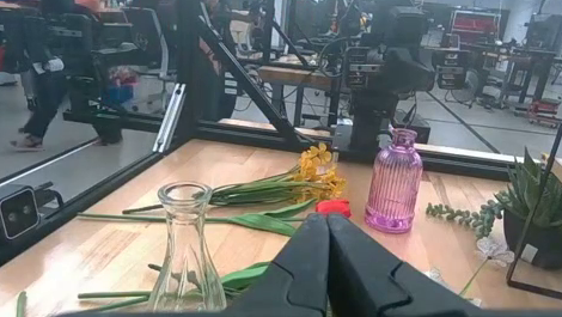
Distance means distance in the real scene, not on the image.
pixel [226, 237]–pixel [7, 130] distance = 3.46 m
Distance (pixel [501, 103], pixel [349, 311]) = 5.19 m
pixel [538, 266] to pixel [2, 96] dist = 4.99 m
